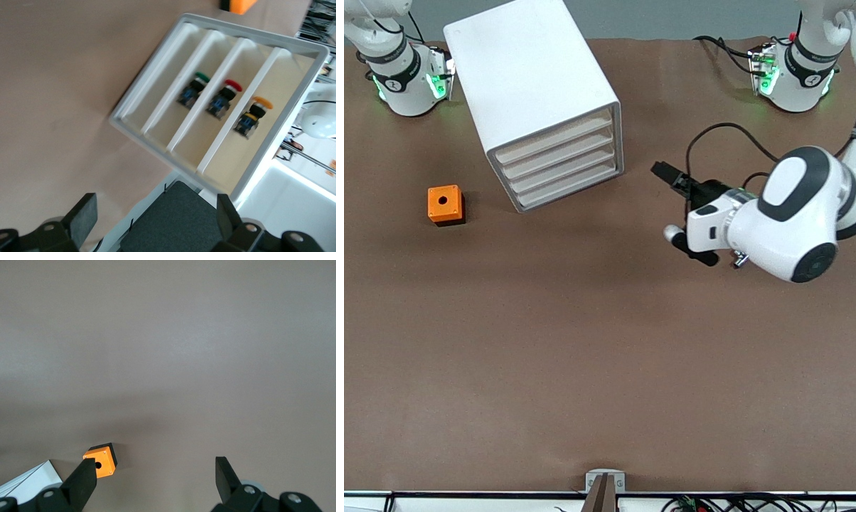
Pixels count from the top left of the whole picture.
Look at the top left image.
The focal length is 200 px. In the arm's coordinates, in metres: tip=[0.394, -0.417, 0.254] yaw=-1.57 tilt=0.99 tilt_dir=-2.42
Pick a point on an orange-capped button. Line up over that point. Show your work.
Orange-capped button: pixel (253, 113)
Going straight down, the gripper lands at: (35, 86)
Gap right in the image ≈ 0.269 m
Gap up in the image ≈ -0.084 m
Image right, in the arm's axes = (cos(yaw), sin(yaw)) = (cos(-1.57), sin(-1.57)) = (0.001, -1.000)
Image up, in the arm's axes = (-sin(yaw), cos(yaw)) = (1.000, 0.001)
Move = gap right × image right + gap up × image up = 0.269 × (0.001, -1.000) + (-0.084) × (1.000, 0.001) = (-0.084, -0.269) m
Goal = tip + move = (0.394, -0.417) + (-0.084, -0.269) = (0.310, -0.686) m
Distance to move = √((-0.084)² + (-0.269)²) = 0.282 m
Lined up before the move (within 0.02 m)? 0.282 ≥ 0.02, so no
